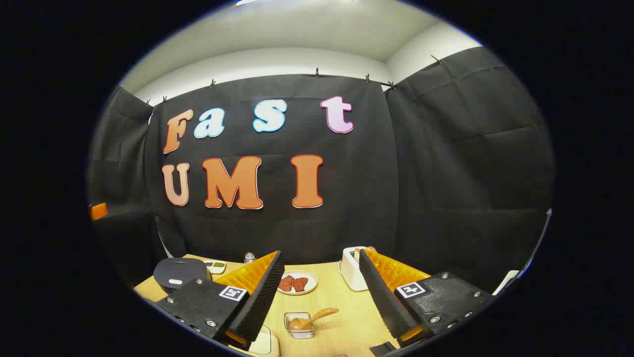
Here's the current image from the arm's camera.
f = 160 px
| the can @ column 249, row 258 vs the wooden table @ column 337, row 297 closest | wooden table |
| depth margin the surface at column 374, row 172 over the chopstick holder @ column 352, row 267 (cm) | 38.0 |
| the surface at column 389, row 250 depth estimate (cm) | 90.7 |
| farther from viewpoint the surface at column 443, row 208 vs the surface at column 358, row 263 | surface at column 443, row 208 |
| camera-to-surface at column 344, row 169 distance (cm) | 85.9 |
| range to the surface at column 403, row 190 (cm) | 87.0 |
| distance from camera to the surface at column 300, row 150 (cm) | 82.1 |
